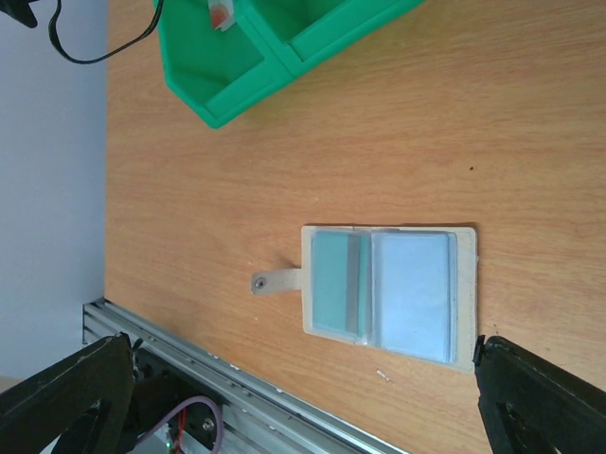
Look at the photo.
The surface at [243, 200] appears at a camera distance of 41.4 centimeters.
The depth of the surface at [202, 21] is 41.0 centimeters.
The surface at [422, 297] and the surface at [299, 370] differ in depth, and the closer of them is the surface at [422, 297].
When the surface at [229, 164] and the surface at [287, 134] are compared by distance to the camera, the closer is the surface at [287, 134].
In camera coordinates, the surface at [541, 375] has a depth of 7.0 centimeters.
